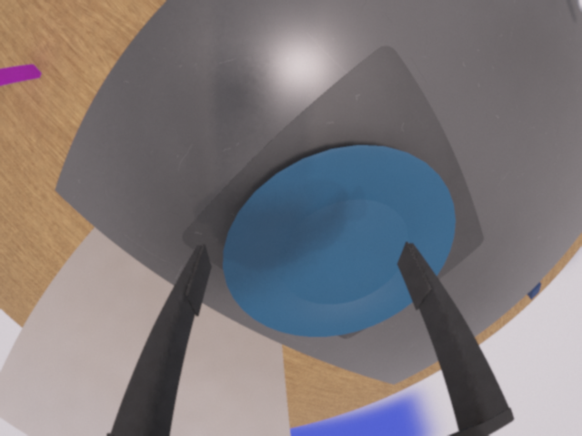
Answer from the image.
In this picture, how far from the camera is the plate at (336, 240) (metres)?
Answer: 0.210 m
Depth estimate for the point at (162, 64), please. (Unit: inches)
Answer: 5.0 in
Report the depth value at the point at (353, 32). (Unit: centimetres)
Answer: 12.9 cm
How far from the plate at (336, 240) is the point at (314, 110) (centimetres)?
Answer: 10.9 cm
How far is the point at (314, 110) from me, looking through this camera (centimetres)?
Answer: 15.6 cm
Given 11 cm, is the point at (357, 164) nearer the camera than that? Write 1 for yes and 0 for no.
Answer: 0
